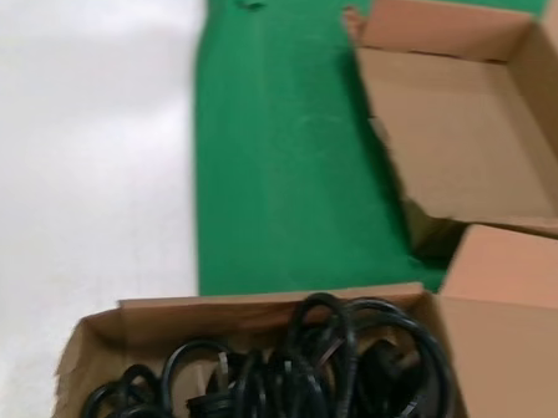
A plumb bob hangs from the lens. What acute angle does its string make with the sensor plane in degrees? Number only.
54

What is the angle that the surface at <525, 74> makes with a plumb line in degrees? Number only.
9

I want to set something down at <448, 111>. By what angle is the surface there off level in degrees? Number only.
2

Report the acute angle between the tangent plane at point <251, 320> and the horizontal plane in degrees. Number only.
88

